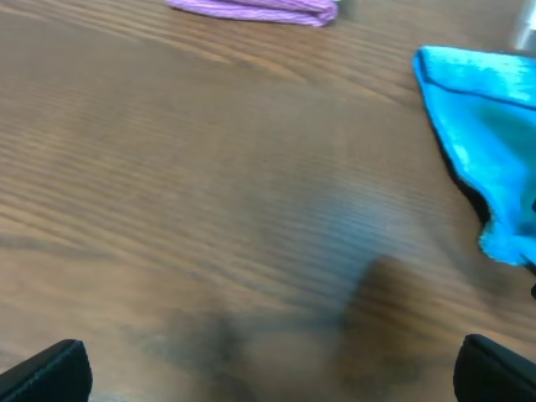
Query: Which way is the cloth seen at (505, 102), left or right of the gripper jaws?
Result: Right, that's it.
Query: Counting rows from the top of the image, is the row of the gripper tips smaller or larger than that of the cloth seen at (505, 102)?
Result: The row number is larger for the gripper tips.
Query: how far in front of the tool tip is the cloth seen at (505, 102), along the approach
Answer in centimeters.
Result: 25.0 centimeters or so.
